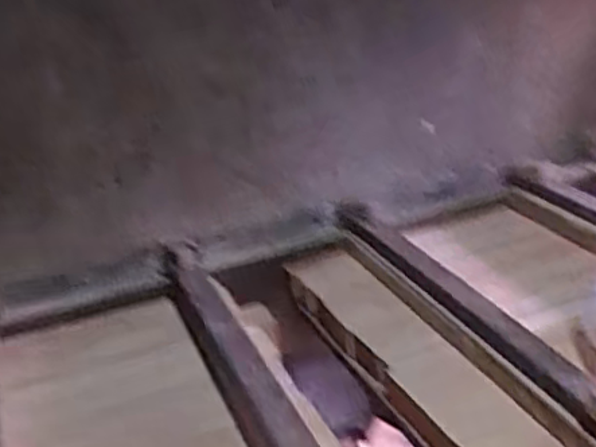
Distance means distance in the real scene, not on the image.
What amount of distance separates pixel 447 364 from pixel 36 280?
91.9 cm

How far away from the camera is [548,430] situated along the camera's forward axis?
3.498 feet

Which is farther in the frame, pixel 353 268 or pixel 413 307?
pixel 353 268

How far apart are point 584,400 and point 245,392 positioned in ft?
1.638

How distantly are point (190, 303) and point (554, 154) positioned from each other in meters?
1.173

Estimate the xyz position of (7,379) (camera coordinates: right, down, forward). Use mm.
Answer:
(-494, 267, 1408)

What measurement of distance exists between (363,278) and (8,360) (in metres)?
0.663

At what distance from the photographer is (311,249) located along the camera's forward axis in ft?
5.667

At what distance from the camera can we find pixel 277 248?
1783 millimetres

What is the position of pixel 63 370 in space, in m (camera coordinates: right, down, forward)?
(-0.407, 0.259, 1.432)

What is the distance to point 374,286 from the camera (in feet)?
5.047

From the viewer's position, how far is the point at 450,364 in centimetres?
129.8

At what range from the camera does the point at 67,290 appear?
5.632 feet

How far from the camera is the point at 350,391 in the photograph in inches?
77.49

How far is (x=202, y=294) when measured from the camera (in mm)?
1445

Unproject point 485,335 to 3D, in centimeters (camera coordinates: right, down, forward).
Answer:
(29.8, 17.9, 123.9)

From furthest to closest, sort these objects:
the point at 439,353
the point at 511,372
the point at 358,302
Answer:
the point at 358,302, the point at 439,353, the point at 511,372

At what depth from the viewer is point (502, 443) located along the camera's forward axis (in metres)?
1.109

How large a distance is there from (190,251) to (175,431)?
0.570 meters

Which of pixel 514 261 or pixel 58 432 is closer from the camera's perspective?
pixel 58 432

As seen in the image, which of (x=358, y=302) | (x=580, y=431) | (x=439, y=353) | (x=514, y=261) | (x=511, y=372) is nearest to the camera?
(x=580, y=431)

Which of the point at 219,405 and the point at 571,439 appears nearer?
the point at 571,439

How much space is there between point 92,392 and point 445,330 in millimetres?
601
